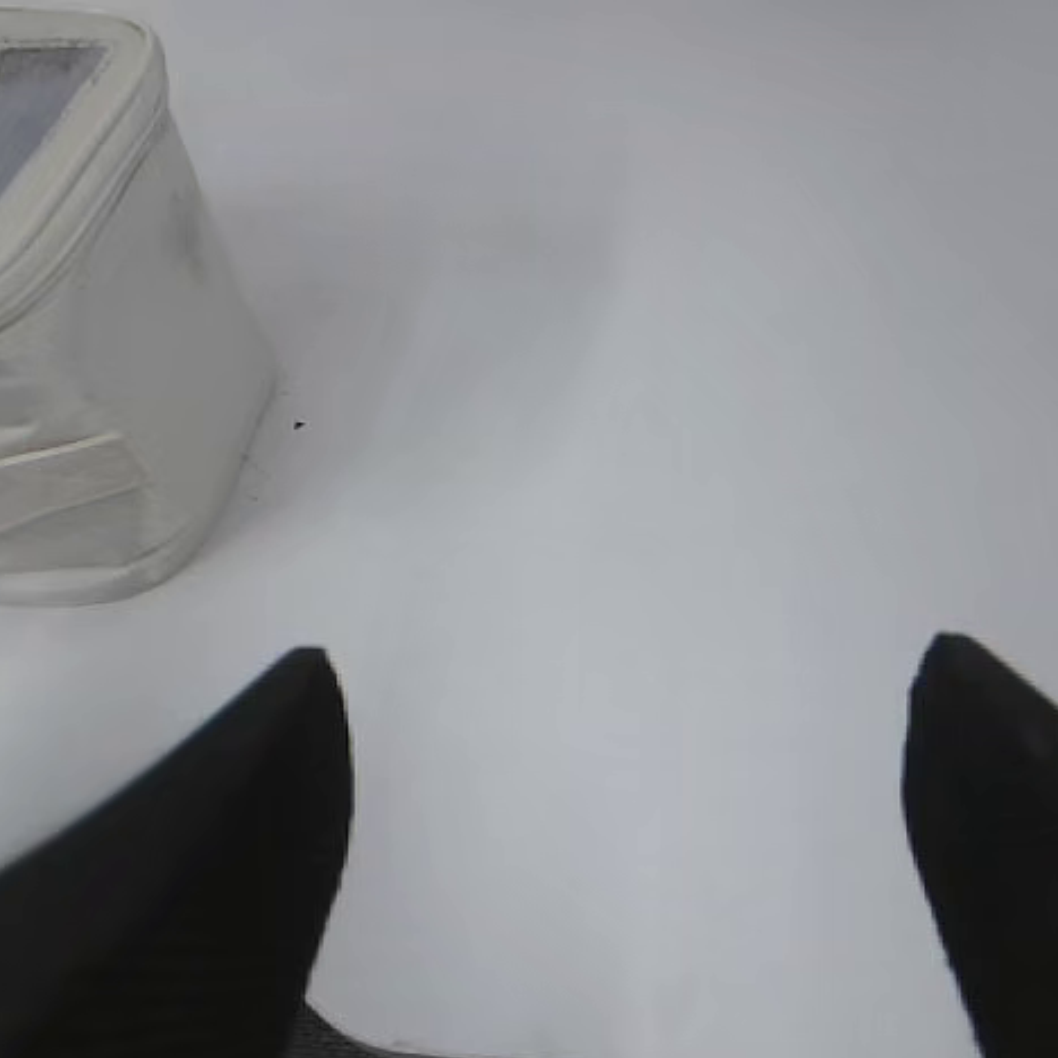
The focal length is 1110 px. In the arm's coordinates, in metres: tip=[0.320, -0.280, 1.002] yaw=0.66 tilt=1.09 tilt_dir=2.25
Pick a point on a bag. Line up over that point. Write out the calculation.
Bag: at (64, 365)
Spot straight below the gripper: below the image
Error right in the image ≈ -0.164 m
Error up in the image ≈ 0.178 m
Image right, in the arm's axes = (cos(yaw), sin(yaw)) = (cos(0.66), sin(0.66)) = (0.790, 0.613)
Image up, in the arm's axes = (-sin(yaw), cos(yaw)) = (-0.613, 0.790)
Move = error right · image right + error up · image up = -0.164 · (0.790, 0.613) + 0.178 · (-0.613, 0.790) = (-0.239, 0.040) m
Goal = tip + move = (0.320, -0.280) + (-0.239, 0.040) = (0.081, -0.240) m
Length of the move = √((-0.239)² + 0.040²) = 0.242 m
Already lined up (within 0.02 m)? 0.242 ≥ 0.02, so no
